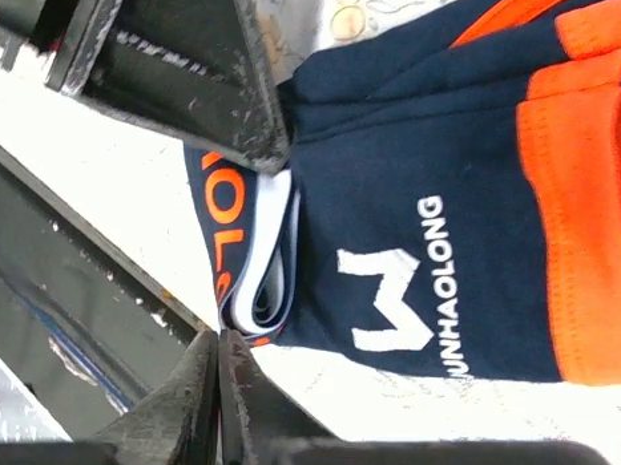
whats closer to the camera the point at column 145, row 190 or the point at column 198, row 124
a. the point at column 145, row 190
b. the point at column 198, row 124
b.
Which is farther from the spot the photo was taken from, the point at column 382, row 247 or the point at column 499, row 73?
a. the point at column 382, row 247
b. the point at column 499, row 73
a.
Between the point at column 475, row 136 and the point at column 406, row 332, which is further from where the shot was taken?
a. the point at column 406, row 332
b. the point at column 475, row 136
a.
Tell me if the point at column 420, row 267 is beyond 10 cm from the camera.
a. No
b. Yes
b.
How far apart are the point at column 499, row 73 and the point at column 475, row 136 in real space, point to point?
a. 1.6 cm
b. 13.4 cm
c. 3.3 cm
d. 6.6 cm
a.
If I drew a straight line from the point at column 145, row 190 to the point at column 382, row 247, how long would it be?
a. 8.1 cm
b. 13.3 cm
b.
